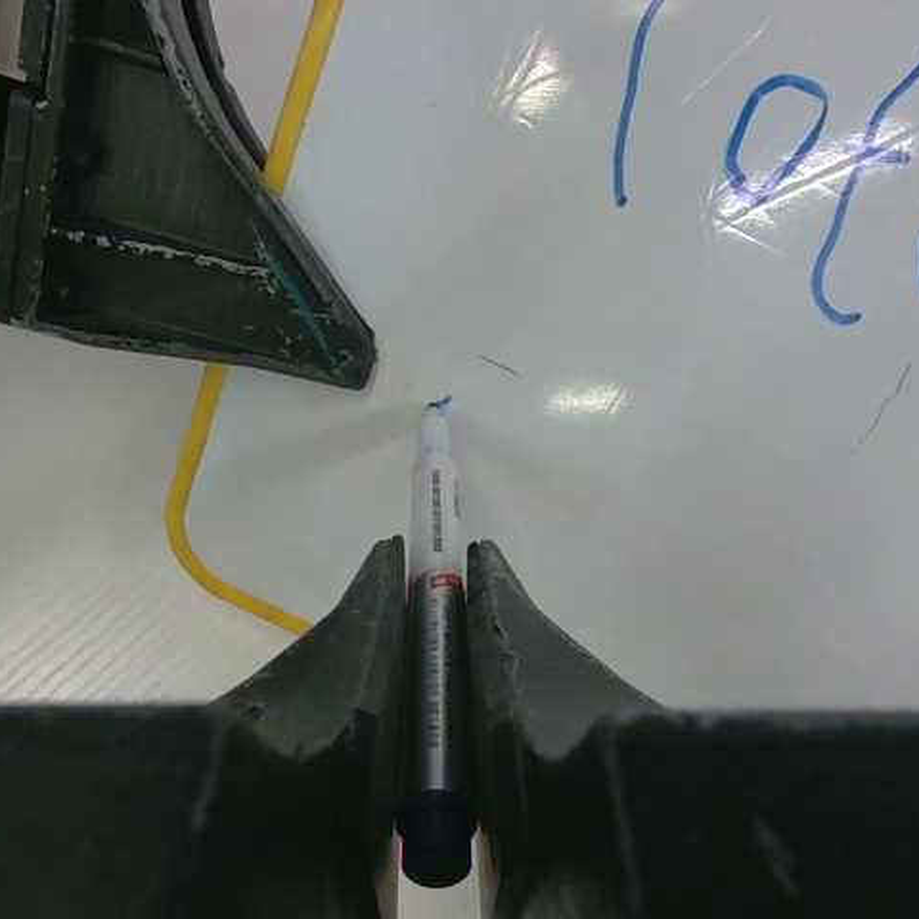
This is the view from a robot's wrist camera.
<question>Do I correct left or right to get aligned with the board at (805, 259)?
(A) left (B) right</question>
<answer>B</answer>
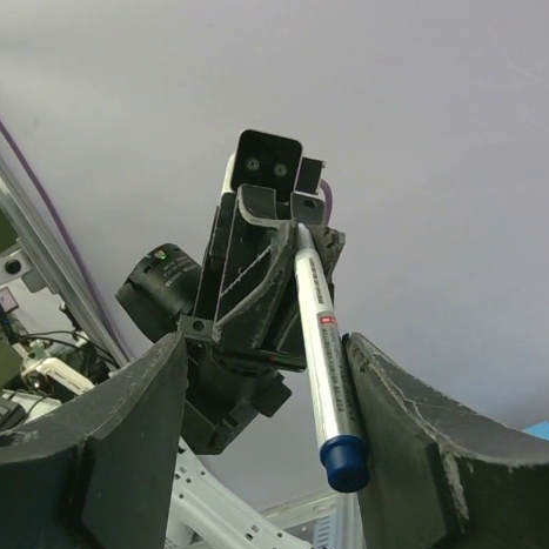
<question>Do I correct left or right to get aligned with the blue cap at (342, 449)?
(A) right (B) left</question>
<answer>A</answer>
